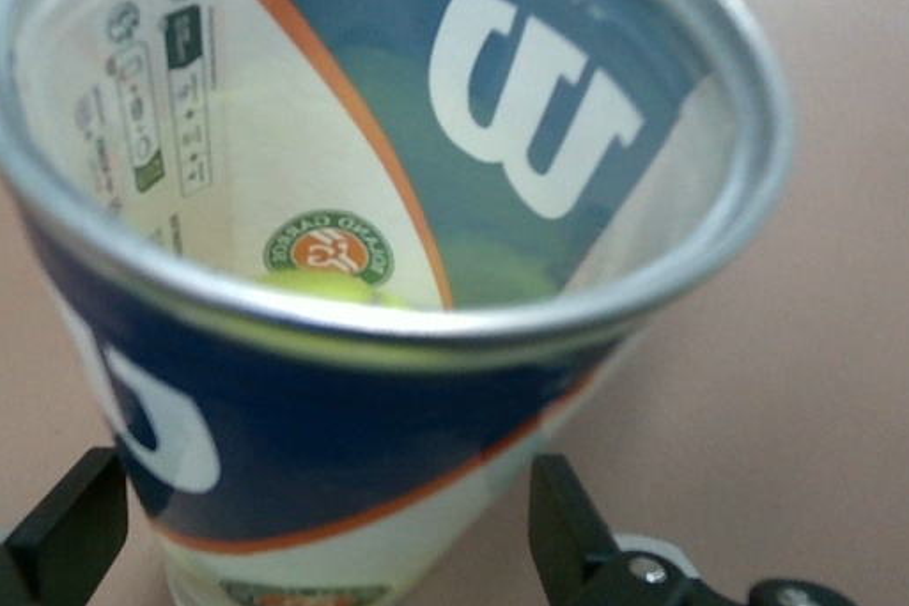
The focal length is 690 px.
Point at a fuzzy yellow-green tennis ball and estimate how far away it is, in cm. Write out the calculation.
Location: (357, 287)
Edges: (263, 276), (384, 292)
Apparent span = sqrt((384 - 263)**2 + (292 - 276)**2) = 122 px
Physical span ~ 3.5 cm
Depth = focal length * physical span / apparent span = 690 * 3.5 / 122 = 19.8 cm
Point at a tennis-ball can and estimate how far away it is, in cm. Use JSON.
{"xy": [263, 46], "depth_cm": 15.1}
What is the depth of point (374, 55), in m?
0.156
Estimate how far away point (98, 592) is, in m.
0.207
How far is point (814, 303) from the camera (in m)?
0.319
